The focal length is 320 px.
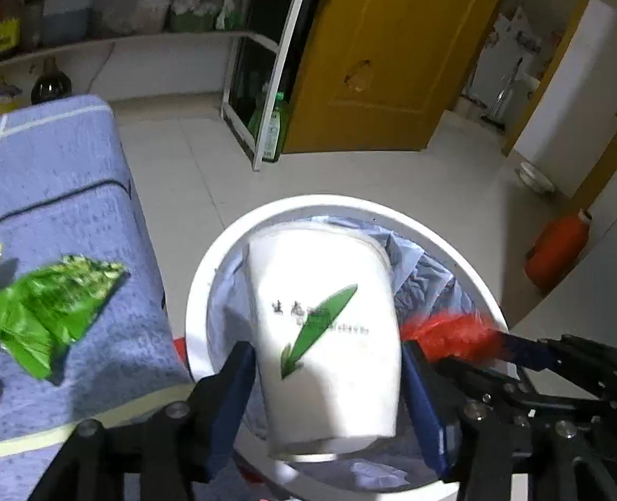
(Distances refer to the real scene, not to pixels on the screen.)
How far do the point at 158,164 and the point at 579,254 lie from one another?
137.6 centimetres

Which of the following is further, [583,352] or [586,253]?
[586,253]

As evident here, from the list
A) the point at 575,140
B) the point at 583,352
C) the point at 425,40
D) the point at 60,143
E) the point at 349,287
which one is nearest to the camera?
the point at 349,287

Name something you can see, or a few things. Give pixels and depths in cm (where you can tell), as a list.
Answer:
- green wrapper [46, 308]
- white paper cup [324, 339]: 9.9 cm
- yellow door [398, 34]: 89.4 cm
- metal shelf rack [126, 40]
- blue checked cloth [41, 197]
- white bin [204, 281]: 18.4 cm

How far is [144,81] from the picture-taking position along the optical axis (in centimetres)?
94.9

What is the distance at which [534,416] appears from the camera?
0.340ft

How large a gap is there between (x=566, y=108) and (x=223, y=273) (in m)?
2.413

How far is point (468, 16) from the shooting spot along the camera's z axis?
0.926m

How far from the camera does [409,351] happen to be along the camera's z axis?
0.107m

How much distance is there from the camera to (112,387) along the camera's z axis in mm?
111

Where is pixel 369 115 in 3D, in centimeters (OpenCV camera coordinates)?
(22.5, -51.4, 113.3)

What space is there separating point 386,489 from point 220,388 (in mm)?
118

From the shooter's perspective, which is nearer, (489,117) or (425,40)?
(425,40)

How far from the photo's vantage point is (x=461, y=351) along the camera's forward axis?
0.559 ft

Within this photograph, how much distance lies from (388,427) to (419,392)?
2.2 centimetres

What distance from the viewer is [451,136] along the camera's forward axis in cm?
186.8

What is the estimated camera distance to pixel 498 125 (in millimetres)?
2794

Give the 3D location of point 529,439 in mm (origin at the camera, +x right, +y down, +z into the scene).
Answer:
(59, 51, 60)
